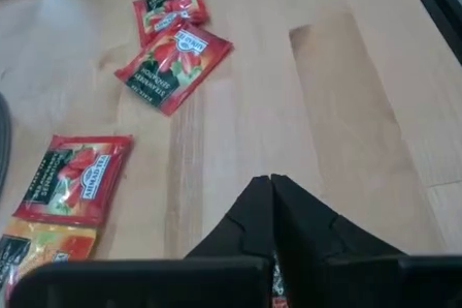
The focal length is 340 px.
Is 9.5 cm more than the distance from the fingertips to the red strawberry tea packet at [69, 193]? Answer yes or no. No.
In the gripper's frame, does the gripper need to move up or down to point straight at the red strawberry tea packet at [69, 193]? Down.
